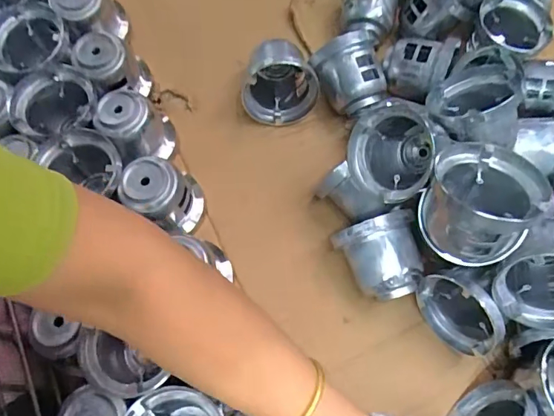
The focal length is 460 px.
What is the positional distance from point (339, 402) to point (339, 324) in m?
0.171

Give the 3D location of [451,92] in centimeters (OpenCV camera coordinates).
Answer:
(19.7, -13.0, 51.7)

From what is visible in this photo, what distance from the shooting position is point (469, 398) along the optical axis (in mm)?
459

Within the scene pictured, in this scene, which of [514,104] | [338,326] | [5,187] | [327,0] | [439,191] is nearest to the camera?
[5,187]

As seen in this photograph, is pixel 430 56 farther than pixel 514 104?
Yes

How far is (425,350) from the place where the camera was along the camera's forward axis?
1.617 ft

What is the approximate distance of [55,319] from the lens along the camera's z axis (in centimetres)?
42.7

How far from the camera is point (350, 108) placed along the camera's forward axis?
56.8 centimetres

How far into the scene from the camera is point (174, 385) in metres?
0.400

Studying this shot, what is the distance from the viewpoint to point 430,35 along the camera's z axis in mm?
601

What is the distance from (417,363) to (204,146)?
1.205 feet

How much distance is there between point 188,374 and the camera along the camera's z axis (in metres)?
0.293

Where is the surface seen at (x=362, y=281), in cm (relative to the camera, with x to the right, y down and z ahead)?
(9.0, 7.7, 48.0)

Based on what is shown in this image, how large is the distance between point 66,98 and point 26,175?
1.170 feet

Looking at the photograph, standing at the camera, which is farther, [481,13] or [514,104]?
[481,13]

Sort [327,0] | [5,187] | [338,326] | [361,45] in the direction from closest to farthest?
[5,187]
[338,326]
[361,45]
[327,0]

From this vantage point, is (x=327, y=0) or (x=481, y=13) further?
(x=327, y=0)

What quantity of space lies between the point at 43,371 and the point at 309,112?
1.393 ft

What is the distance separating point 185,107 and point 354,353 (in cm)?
36.8

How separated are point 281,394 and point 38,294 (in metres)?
0.161

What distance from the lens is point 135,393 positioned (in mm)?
396

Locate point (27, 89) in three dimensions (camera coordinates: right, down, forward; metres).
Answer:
(-0.287, -0.137, 0.538)

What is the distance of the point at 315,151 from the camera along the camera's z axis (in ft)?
1.964
